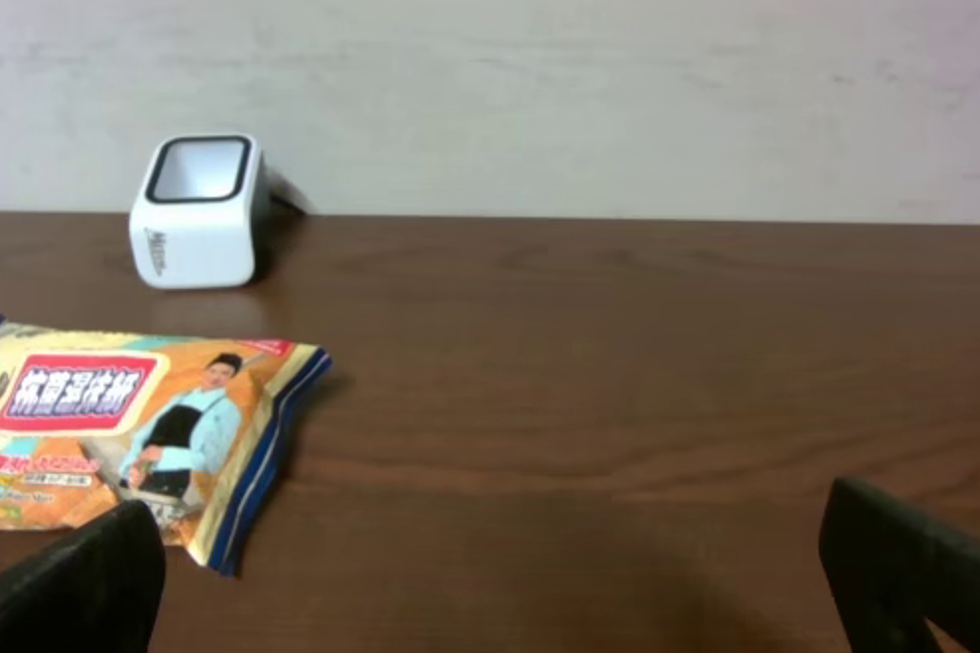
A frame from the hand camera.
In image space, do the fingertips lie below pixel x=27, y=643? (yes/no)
No.

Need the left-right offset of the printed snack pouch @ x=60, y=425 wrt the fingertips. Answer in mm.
Just about 201 millimeters to the left.

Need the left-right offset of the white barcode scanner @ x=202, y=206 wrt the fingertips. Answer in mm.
Just about 203 millimeters to the left.

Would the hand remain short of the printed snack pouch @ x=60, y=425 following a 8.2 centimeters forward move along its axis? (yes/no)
yes

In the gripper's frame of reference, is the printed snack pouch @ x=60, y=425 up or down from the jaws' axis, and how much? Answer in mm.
Move the gripper 104 millimeters down.

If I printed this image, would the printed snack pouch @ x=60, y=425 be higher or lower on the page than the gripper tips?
The printed snack pouch @ x=60, y=425 is higher in the image.

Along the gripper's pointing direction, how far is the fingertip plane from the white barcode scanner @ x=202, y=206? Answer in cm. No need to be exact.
Estimated 39 centimeters.

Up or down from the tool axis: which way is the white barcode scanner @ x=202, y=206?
It's down.

